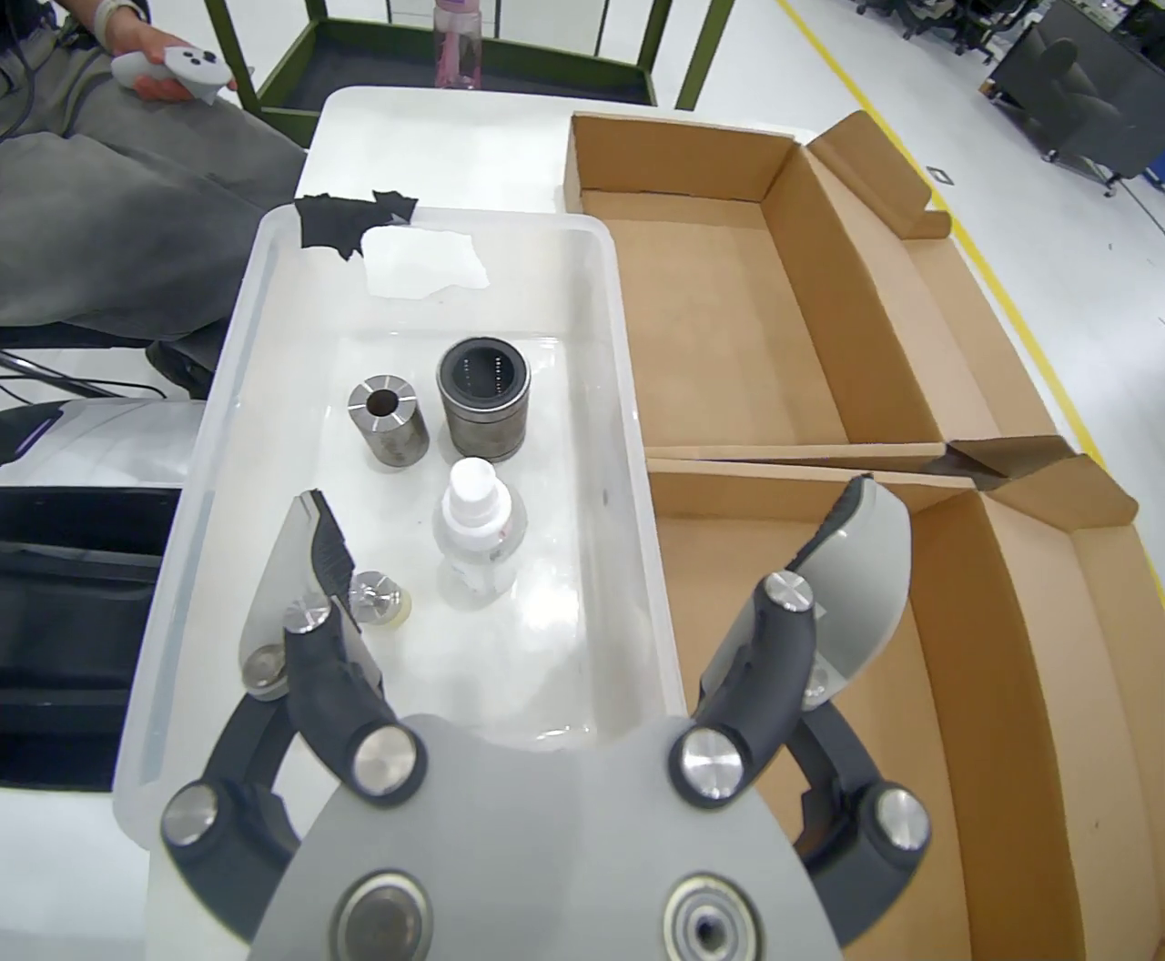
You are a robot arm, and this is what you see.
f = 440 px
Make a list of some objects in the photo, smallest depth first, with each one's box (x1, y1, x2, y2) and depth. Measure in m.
- metal cylinder: [350, 571, 411, 627]; 0.217 m
- white plastic bin: [114, 207, 684, 846]; 0.259 m
- metal cylinder: [348, 375, 430, 468]; 0.261 m
- metal cylinder: [438, 338, 531, 462]; 0.267 m
- brown cardboard box: [564, 113, 1055, 449]; 0.391 m
- pink water bottle: [433, 0, 482, 89]; 0.614 m
- green metal cart: [206, 0, 734, 146]; 0.777 m

